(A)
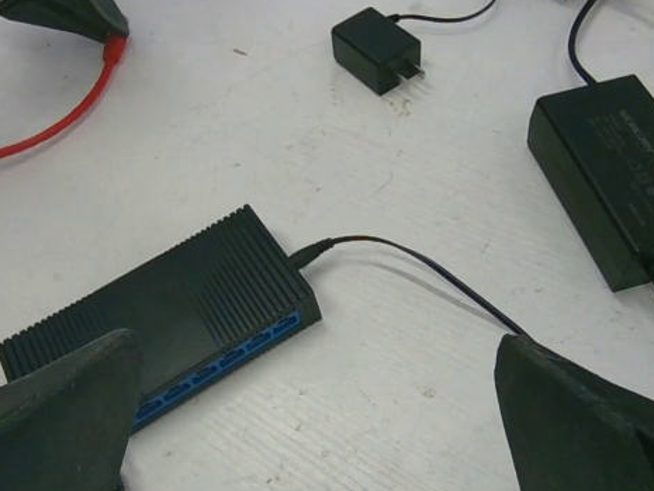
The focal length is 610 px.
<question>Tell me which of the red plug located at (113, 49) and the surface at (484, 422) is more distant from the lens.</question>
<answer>red plug located at (113, 49)</answer>
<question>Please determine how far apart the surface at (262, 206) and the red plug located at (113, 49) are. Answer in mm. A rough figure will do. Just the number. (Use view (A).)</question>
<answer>182</answer>
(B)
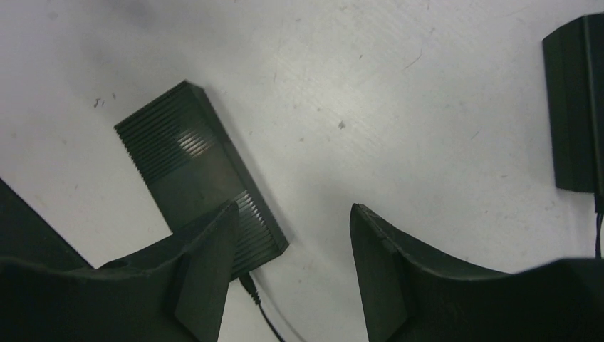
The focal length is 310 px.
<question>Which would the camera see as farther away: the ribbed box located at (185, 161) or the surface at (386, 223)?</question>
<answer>ribbed box located at (185, 161)</answer>
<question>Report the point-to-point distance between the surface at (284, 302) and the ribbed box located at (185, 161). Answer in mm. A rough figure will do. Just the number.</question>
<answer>130</answer>
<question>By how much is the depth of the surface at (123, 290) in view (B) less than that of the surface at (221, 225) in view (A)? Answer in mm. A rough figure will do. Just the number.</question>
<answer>259</answer>
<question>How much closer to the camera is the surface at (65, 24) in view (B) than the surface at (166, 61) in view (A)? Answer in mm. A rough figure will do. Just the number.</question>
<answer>177</answer>
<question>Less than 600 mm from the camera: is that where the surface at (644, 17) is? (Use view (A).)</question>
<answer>yes</answer>
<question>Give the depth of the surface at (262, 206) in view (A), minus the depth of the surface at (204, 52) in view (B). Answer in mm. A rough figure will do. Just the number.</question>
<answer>109</answer>
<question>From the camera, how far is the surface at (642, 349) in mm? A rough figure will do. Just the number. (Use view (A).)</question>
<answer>279</answer>
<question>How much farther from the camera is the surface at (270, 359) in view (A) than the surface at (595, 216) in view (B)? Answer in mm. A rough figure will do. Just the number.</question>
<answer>85</answer>
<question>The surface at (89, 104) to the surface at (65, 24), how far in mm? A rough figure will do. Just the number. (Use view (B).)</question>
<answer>70</answer>
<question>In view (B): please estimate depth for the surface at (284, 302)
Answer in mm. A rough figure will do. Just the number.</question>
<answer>238</answer>
